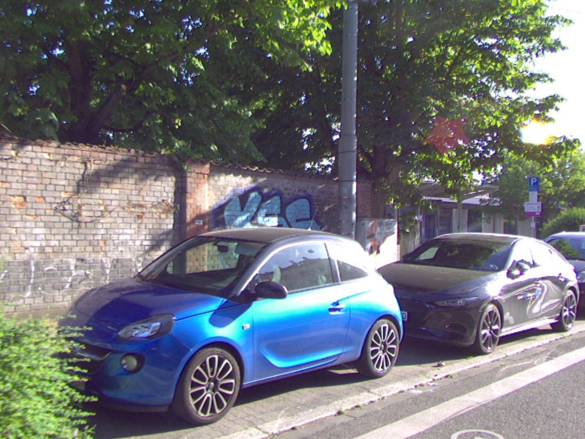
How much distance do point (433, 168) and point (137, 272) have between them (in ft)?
47.6

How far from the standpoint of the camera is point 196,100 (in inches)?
392

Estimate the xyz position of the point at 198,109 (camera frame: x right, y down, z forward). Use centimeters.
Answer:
(-161, -180, 964)

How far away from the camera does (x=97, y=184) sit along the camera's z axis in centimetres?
764

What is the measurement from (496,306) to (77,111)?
6.67 metres

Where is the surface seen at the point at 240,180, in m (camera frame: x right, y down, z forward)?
(-0.90, -0.63, 9.74)

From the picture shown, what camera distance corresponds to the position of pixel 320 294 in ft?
17.8

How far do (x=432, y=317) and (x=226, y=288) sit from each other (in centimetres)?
342

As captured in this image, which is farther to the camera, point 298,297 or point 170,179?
point 170,179

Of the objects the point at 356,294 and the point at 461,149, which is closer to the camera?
the point at 356,294

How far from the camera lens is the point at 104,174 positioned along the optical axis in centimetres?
775

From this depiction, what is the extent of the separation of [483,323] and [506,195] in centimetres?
5336

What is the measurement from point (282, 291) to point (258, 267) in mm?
345

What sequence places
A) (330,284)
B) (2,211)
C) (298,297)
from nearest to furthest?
(298,297), (330,284), (2,211)

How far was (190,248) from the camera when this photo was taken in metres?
5.49

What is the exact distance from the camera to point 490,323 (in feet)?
24.7

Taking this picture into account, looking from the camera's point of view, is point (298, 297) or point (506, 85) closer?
point (298, 297)

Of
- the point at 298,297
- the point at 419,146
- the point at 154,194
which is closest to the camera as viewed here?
the point at 298,297

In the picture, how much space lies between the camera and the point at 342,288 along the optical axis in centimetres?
564

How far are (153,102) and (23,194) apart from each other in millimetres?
3552

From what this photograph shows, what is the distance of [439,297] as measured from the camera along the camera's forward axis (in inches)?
289

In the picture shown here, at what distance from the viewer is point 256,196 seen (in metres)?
10.0

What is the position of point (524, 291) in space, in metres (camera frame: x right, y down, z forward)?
(3.05, 0.93, 8.27)
